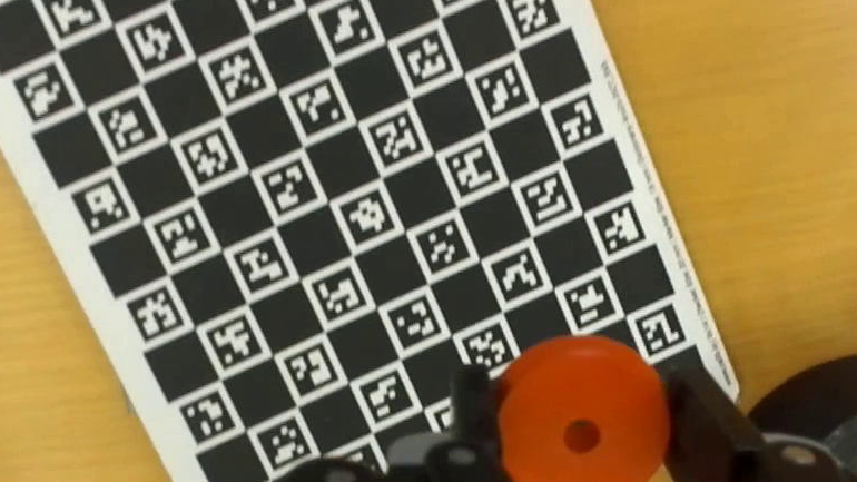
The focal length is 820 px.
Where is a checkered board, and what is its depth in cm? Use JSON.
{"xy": [294, 82], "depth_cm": 27.4}
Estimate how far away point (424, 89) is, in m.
0.277
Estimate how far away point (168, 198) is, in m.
0.276
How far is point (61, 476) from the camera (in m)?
0.309
